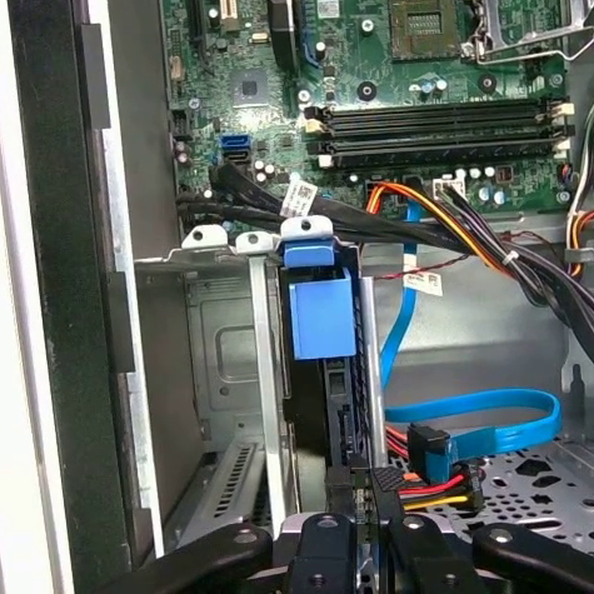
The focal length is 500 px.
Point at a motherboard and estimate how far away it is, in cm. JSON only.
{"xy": [342, 93], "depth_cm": 30.3}
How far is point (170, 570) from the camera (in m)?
0.092
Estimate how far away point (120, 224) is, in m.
0.155
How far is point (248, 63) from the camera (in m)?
0.300
